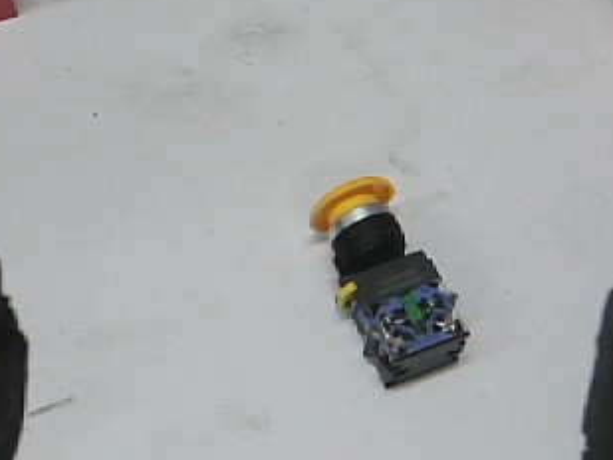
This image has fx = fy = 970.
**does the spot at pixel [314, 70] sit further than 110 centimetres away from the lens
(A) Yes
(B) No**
B

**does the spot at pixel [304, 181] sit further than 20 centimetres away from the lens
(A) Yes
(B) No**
A

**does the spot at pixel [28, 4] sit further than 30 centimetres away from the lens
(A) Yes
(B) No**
A

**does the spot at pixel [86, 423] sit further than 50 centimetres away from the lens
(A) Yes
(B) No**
B

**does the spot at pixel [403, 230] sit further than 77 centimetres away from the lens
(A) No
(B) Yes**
A

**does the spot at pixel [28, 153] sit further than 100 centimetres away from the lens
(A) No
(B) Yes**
A

